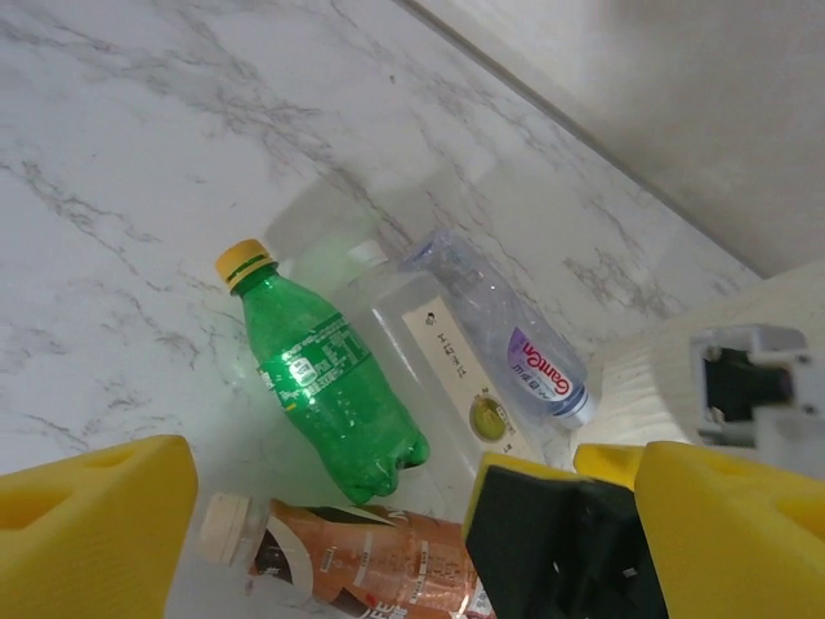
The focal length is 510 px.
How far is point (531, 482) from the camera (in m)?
0.177
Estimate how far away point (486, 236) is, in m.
0.441
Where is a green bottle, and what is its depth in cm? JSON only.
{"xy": [328, 381], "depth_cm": 26.6}
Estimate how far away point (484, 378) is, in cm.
31.8
